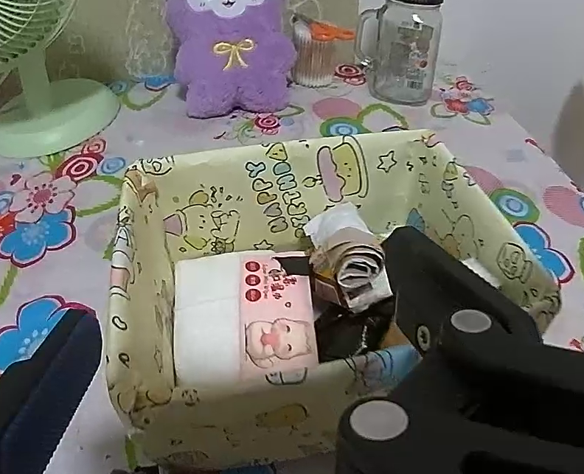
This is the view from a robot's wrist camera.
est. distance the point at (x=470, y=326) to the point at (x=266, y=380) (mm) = 95
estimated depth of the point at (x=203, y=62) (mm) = 453
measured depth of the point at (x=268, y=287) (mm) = 254
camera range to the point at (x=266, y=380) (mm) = 153
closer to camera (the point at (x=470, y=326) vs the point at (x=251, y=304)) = point at (x=470, y=326)
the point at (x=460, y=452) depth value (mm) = 54
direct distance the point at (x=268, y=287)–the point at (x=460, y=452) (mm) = 203
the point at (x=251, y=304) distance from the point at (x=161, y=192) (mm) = 85
